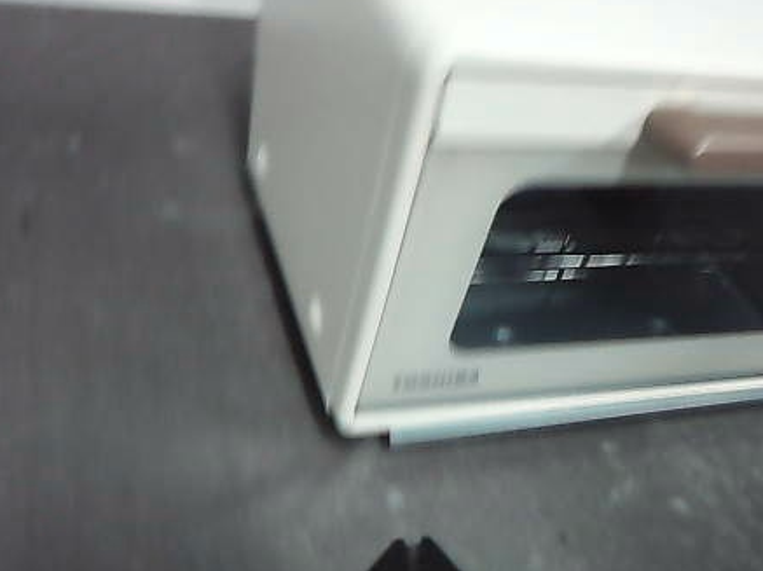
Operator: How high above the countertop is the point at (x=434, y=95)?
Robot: roughly 189 mm
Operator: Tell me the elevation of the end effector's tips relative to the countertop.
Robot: roughly 189 mm
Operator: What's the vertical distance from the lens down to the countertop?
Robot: roughly 294 mm
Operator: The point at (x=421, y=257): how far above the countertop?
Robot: roughly 125 mm
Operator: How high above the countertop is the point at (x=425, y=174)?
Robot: roughly 161 mm
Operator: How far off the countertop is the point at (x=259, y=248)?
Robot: roughly 0 mm
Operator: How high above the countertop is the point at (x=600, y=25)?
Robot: roughly 208 mm
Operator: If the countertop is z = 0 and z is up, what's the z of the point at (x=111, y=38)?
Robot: roughly 0 mm
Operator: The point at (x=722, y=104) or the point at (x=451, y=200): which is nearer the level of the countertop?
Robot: the point at (x=451, y=200)
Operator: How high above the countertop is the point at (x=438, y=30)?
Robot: roughly 204 mm
